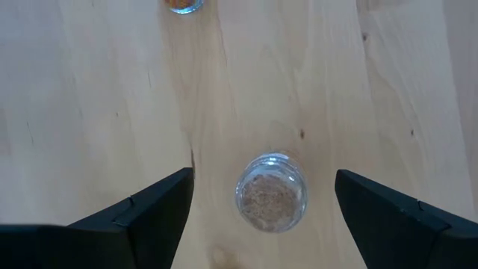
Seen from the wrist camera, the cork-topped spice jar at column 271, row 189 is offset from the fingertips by 0.5 centimeters to the right.
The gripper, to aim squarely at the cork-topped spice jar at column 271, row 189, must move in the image down.
